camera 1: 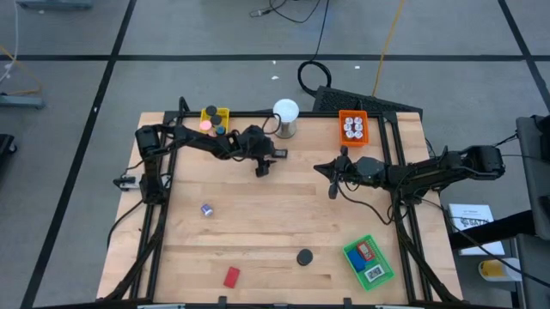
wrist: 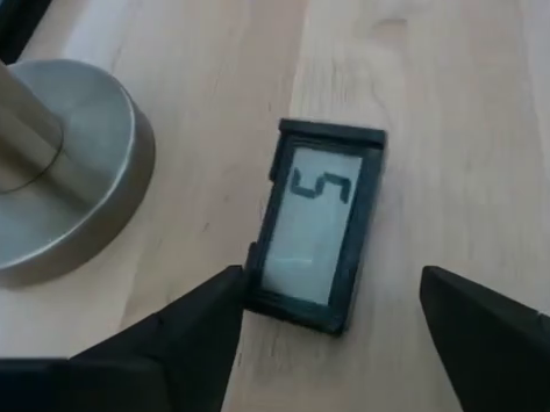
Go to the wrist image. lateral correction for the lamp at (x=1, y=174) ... 0.110 metres left
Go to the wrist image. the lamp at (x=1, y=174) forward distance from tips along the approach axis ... 0.027 metres
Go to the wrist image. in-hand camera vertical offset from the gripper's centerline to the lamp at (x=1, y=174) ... 0.024 metres up
